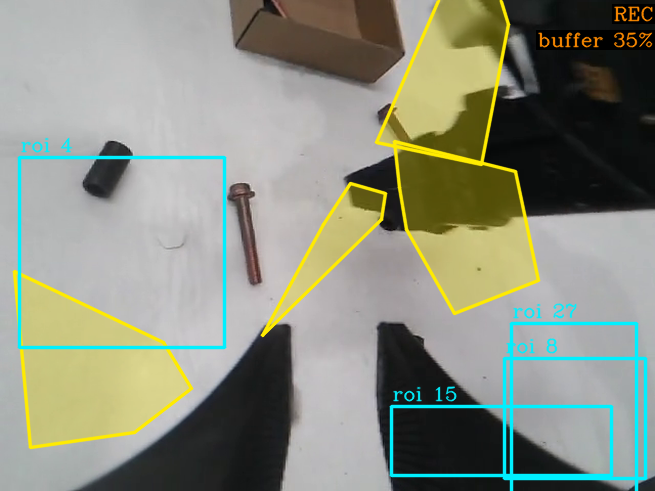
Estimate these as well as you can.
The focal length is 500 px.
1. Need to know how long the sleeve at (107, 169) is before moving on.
From one end to the other, the sleeve at (107, 169) is roughly 39 millimeters.
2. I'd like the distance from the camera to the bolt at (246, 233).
The z-distance from the camera to the bolt at (246, 233) is 365 millimeters.
